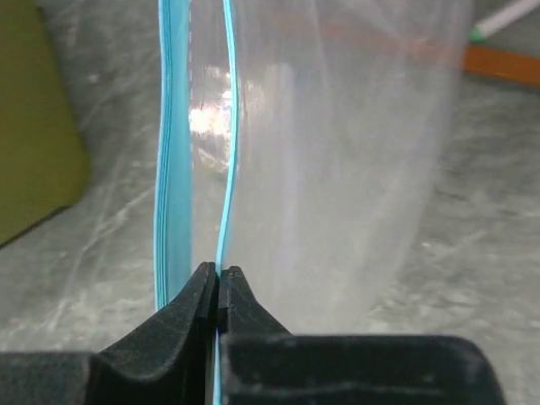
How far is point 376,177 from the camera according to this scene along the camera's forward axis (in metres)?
0.417

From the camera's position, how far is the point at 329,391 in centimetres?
3.3

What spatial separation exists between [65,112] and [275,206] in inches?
10.83

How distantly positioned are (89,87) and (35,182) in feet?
0.534

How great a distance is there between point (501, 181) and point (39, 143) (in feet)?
1.406

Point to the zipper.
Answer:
(172, 158)

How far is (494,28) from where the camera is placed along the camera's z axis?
1.261 ft

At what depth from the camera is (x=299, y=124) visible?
0.443 meters

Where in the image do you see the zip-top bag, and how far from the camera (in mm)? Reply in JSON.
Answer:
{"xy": [329, 128], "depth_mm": 436}

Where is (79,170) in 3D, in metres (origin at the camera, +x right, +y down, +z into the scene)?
(-0.219, -0.037, 0.500)

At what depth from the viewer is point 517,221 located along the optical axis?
1.240 ft

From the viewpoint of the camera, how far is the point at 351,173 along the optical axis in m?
0.423

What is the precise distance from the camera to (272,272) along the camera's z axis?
1.410 feet

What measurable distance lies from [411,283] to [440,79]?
0.601ft

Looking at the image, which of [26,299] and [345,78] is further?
[26,299]

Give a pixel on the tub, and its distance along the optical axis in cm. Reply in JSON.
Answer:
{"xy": [30, 178], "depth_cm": 43.4}

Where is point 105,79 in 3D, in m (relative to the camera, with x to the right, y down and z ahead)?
(-0.202, -0.151, 0.540)

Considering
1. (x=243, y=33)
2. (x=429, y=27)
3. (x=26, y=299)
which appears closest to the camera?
(x=429, y=27)

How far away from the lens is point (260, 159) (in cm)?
44.9

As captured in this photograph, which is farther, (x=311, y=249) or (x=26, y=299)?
(x=26, y=299)
